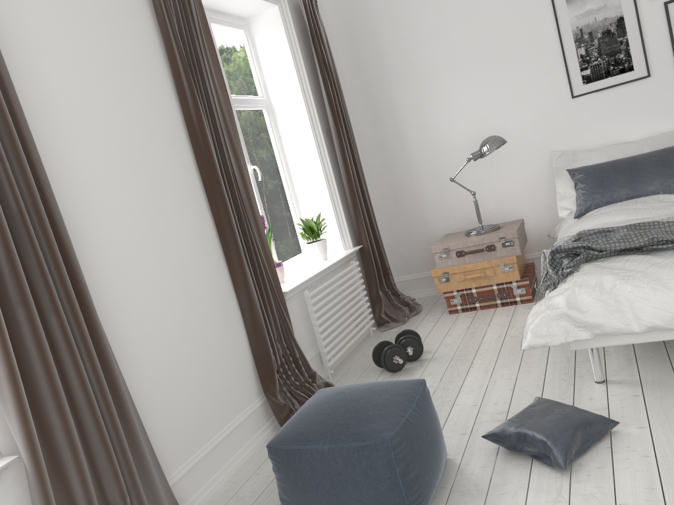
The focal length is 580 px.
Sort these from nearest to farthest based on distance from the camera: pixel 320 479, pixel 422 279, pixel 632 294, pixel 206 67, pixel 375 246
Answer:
pixel 320 479 → pixel 632 294 → pixel 206 67 → pixel 375 246 → pixel 422 279

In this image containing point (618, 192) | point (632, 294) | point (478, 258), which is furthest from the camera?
point (478, 258)

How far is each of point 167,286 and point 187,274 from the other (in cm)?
16

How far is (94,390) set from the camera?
2.06 meters

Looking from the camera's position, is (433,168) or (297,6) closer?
(297,6)

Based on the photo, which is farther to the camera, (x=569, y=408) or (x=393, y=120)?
(x=393, y=120)

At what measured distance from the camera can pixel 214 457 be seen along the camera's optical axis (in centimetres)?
277

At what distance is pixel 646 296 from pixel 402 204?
291 cm

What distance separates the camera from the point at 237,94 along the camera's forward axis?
14.0 ft

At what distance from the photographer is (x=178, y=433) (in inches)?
102

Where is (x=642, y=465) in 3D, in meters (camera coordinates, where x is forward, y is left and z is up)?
(2.07, -1.08, -0.76)

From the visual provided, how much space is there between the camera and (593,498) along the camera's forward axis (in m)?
1.97

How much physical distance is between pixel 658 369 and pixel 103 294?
2.52 meters

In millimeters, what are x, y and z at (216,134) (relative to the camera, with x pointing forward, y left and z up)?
(3199, 662, 647)

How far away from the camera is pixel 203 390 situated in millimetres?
2803

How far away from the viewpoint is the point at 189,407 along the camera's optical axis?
2693 millimetres

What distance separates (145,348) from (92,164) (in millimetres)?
812

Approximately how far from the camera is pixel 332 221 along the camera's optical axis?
4.62 meters

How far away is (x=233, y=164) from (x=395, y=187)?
2235mm

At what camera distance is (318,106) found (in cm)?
463

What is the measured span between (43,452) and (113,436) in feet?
0.75

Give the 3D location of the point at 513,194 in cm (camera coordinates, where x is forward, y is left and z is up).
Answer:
(485, -146, 48)

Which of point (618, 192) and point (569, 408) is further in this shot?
point (618, 192)
